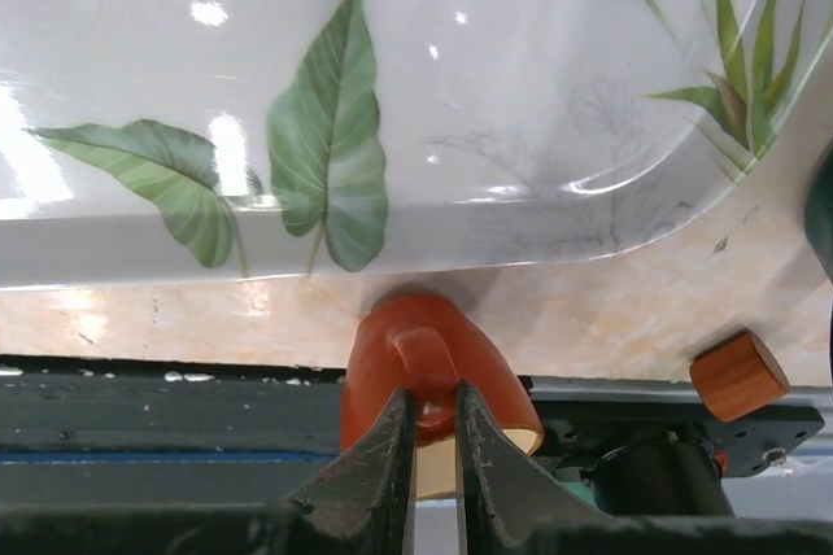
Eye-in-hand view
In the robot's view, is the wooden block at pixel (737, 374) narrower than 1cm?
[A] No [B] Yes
A
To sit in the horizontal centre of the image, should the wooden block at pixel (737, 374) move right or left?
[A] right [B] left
B
